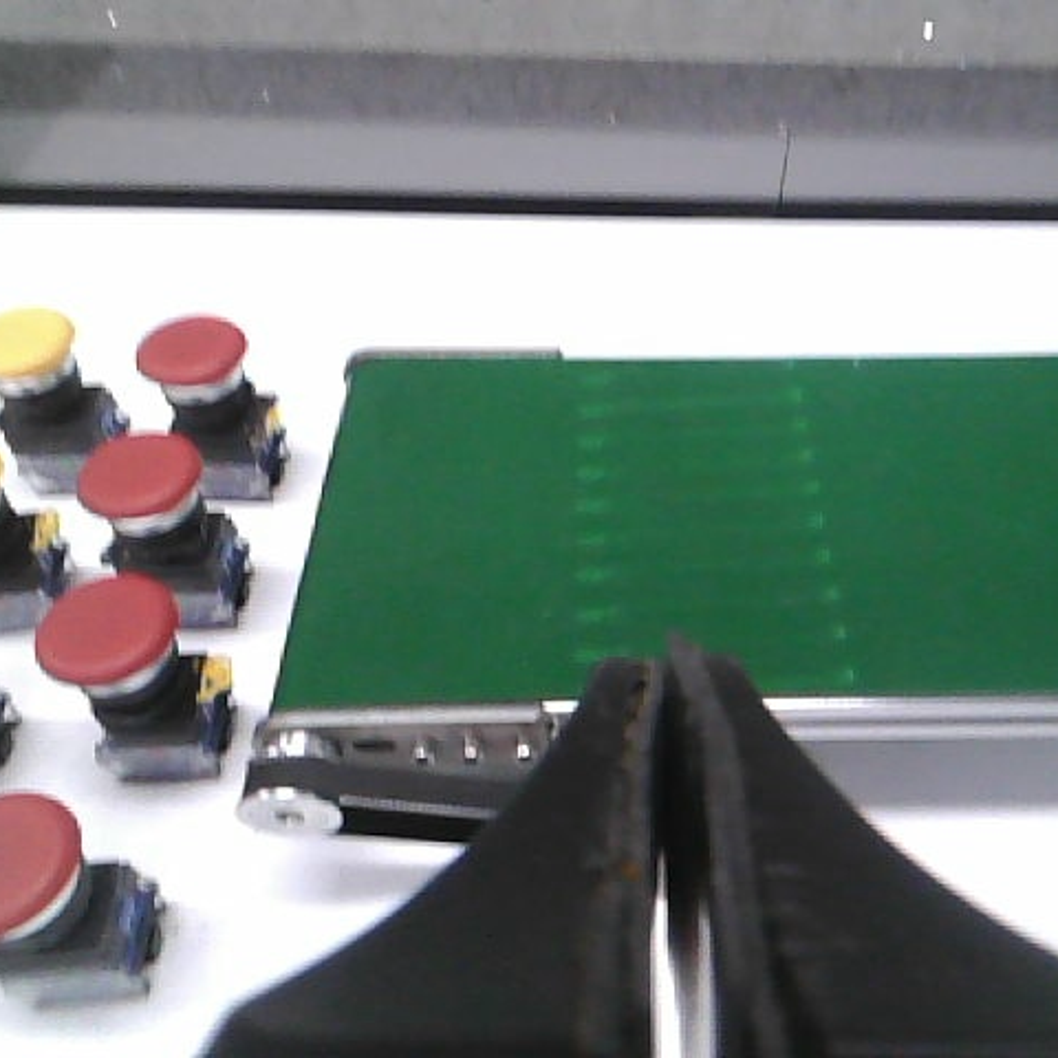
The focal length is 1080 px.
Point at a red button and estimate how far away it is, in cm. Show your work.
Pixel: (18, 849)
Edge pixels: (16, 794), (16, 929)
Size in pixels = 929 - 794 = 135 px
Actual size ≈ 3.4 cm
Distance = focal length · actual size / size in pixels = 1080 · 3.4 / 135 = 27.2 cm
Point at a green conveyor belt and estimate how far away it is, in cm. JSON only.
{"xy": [1026, 523], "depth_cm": 35.1}
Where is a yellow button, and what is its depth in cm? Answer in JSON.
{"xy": [23, 342], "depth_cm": 38.5}
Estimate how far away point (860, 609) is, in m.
0.327
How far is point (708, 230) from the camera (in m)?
0.568
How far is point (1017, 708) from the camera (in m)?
0.309
